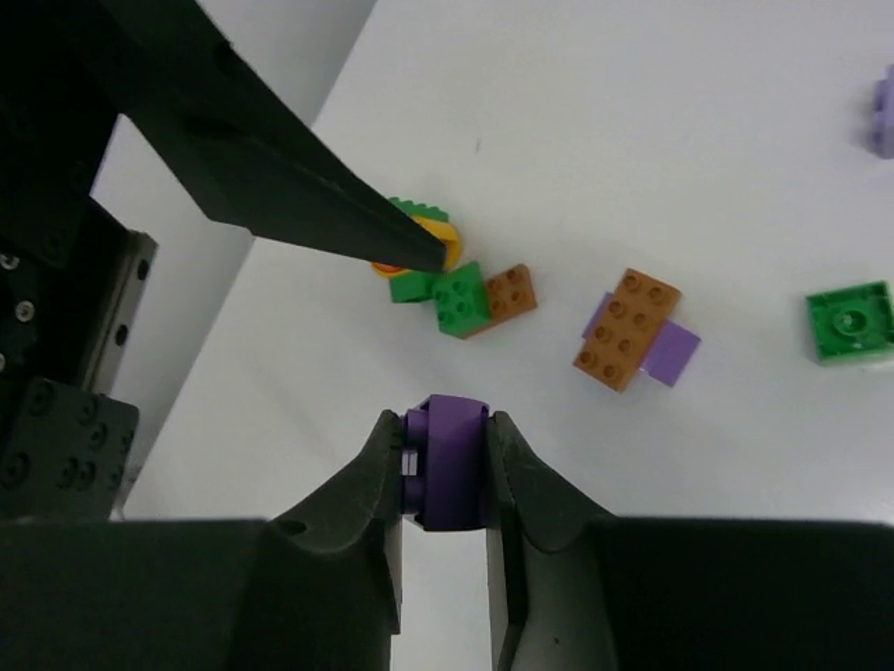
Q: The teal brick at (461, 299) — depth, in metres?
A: About 0.368 metres.
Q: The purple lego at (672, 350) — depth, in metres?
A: About 0.300 metres.
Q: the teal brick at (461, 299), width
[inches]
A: Around 1.4 inches across.
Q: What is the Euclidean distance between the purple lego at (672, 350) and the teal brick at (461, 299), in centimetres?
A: approx 13.7 centimetres
